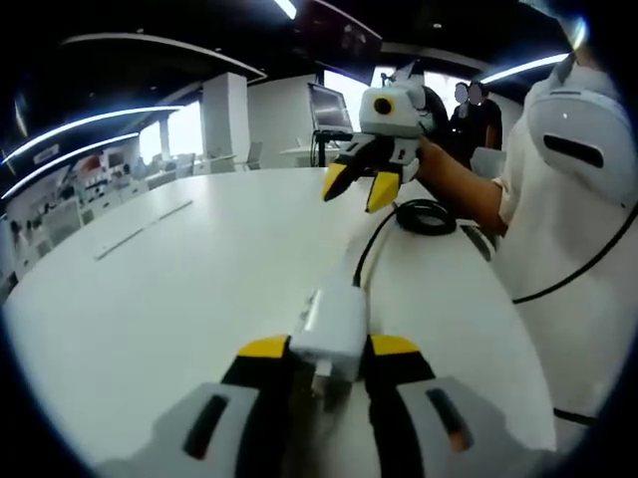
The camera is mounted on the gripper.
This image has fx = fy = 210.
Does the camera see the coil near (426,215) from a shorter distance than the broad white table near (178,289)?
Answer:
No.
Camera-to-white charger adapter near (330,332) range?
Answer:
90 mm.
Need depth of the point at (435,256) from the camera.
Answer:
205 mm.
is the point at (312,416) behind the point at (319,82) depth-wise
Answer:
No.
